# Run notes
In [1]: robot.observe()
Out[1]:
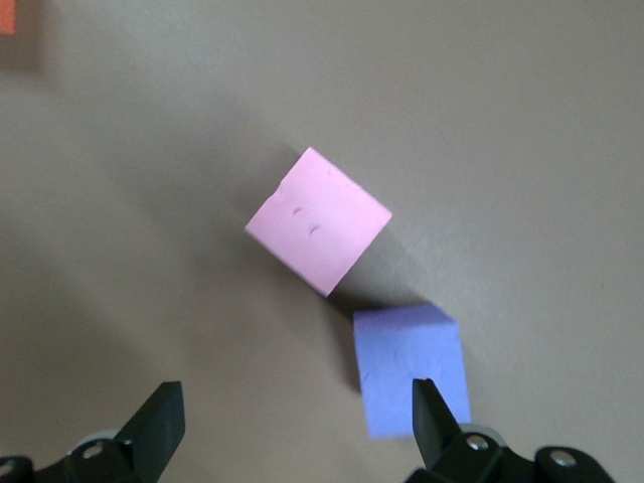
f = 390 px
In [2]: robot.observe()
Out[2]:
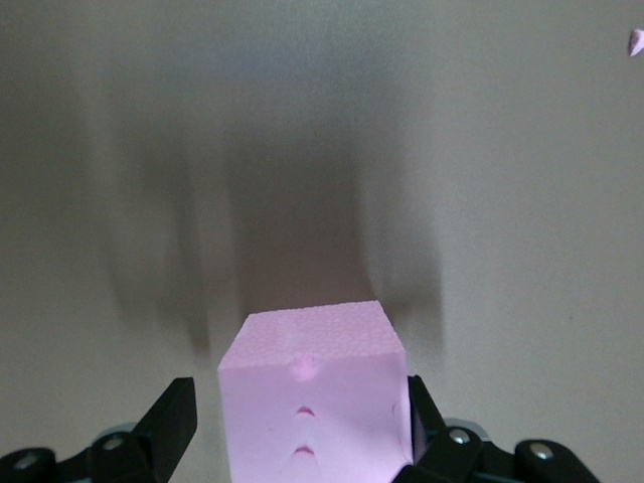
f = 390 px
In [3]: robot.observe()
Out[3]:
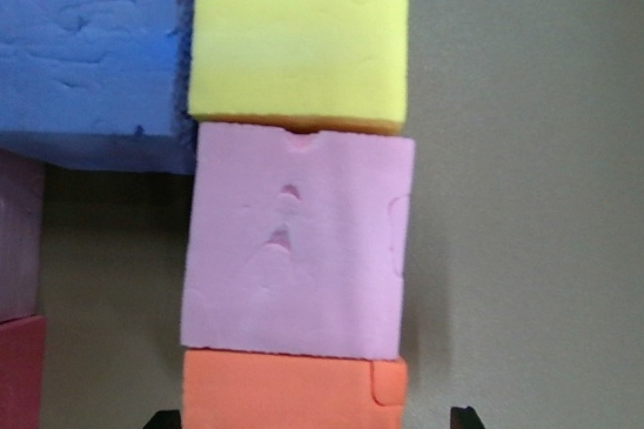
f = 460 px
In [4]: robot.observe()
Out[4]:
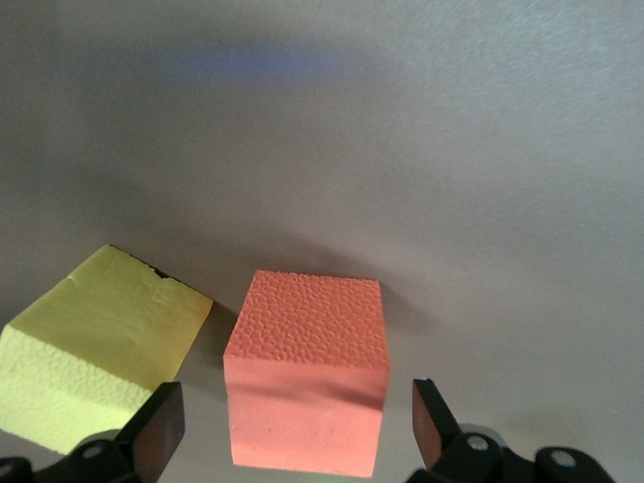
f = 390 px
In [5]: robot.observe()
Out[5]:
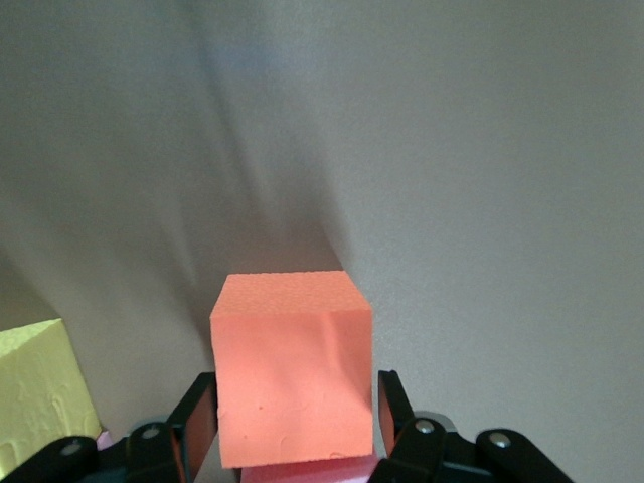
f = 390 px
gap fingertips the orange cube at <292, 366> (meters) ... 0.03
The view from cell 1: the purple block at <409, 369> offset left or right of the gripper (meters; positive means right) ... 0.06
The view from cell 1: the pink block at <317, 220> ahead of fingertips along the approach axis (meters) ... 0.06
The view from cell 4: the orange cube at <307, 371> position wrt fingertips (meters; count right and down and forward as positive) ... (0.00, -0.02, -0.03)
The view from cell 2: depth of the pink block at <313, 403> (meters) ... 0.12
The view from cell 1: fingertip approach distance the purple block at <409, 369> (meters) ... 0.05
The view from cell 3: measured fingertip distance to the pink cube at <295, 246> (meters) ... 0.07
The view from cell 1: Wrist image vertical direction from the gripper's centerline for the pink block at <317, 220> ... up
